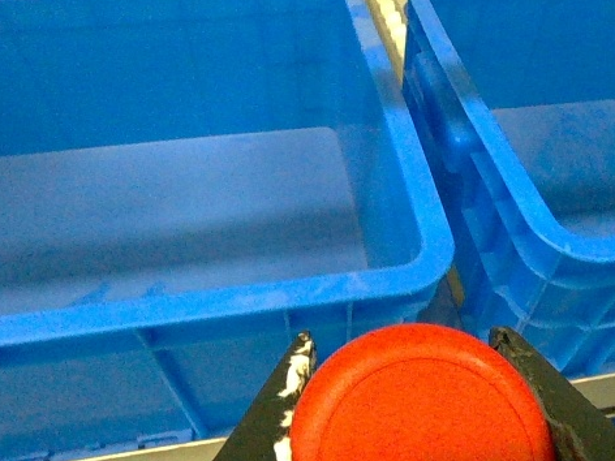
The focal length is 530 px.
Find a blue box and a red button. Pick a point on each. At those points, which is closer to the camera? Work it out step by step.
Blue box: pixel (180, 177), depth ≈ 48.8 cm
Red button: pixel (420, 431), depth ≈ 6.8 cm
Comparison: 6.8 < 48.8
Answer: red button
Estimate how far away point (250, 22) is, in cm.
43.7
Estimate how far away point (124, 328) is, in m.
0.209
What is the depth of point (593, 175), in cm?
51.0
